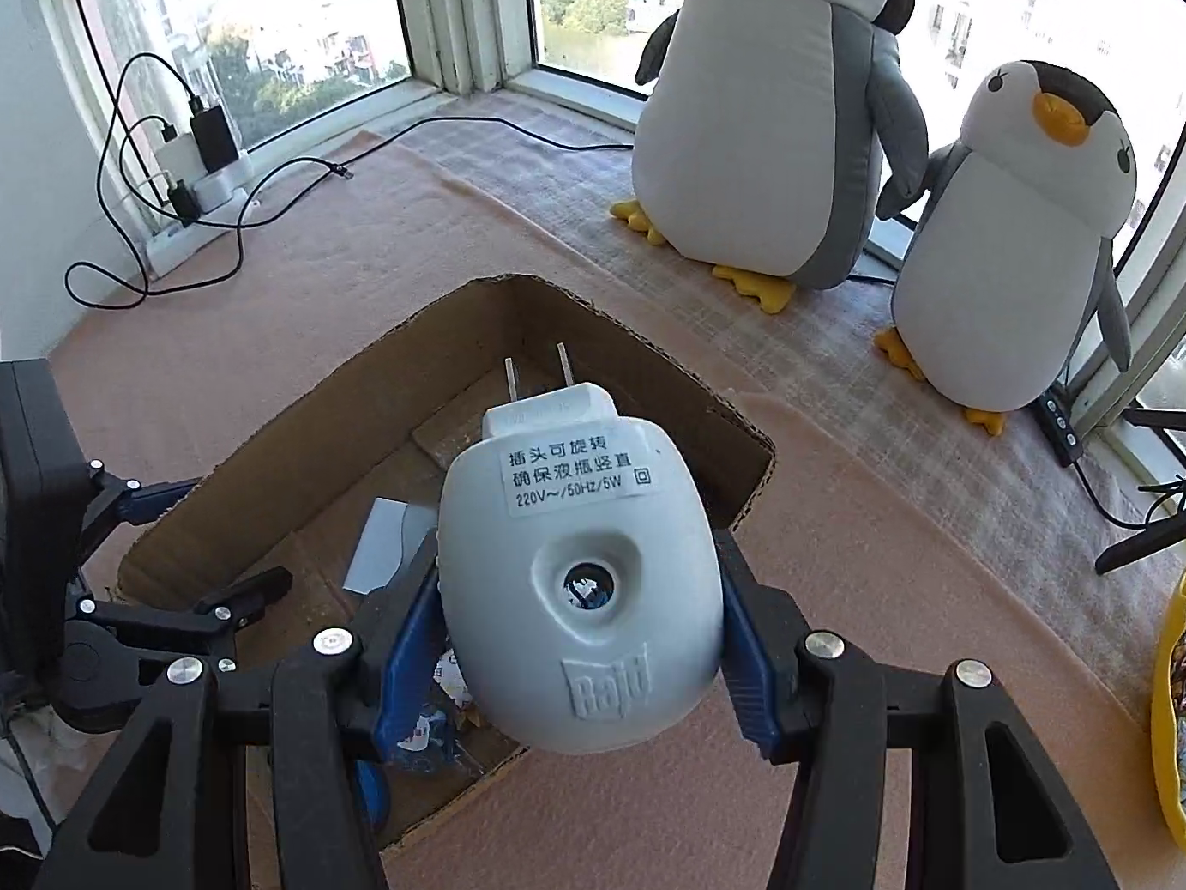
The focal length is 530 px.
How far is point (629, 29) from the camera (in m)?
0.44
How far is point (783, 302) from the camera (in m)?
0.32
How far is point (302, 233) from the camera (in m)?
0.41
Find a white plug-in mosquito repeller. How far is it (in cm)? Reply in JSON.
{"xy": [580, 580], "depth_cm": 8.4}
